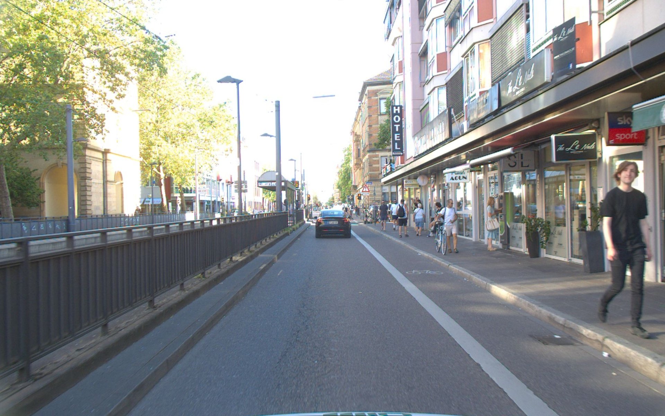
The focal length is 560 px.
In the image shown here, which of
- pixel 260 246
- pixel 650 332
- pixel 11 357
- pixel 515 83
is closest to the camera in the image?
pixel 11 357

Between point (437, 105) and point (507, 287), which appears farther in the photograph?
point (437, 105)

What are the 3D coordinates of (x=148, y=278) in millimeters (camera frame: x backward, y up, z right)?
(-6473, -813, -2193)

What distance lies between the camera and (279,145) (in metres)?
28.2

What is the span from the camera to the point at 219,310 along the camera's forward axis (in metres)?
7.66

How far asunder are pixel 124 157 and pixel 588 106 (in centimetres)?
4727

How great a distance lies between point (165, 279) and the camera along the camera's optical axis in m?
7.13

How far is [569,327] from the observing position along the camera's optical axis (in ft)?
23.8

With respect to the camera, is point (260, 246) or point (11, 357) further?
point (260, 246)

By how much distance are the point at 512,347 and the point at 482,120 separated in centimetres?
1152

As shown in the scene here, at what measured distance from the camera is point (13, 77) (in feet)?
117

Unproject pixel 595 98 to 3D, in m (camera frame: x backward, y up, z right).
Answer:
(-9.69, 1.75, 4.47)

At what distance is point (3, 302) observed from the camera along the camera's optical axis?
358cm

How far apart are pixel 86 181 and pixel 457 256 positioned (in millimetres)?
35982

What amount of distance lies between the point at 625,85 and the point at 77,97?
122 ft

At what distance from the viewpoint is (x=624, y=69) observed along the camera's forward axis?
843 cm

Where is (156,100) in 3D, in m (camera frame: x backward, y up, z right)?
(-68.22, 12.06, -22.18)

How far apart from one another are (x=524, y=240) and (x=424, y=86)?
1711cm

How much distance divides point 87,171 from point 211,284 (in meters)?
38.9

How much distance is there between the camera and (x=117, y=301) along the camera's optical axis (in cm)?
556

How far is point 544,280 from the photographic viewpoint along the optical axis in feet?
34.3

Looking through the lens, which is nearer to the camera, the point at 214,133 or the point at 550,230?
the point at 550,230

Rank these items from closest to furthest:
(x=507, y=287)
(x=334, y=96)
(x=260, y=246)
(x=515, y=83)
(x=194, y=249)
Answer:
1. (x=194, y=249)
2. (x=507, y=287)
3. (x=515, y=83)
4. (x=260, y=246)
5. (x=334, y=96)
